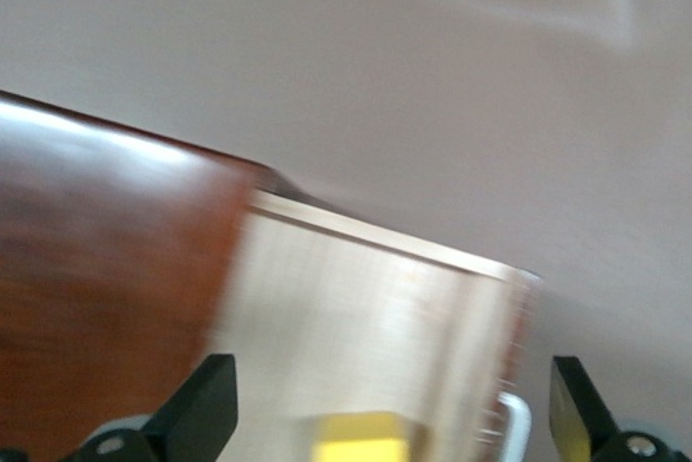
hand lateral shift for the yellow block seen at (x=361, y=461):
Left 2.9 centimetres
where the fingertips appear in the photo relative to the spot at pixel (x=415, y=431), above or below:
Above
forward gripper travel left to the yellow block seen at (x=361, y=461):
14.2 centimetres
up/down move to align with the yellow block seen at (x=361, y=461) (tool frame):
Down 11.6 centimetres
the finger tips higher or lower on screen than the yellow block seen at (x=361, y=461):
Higher
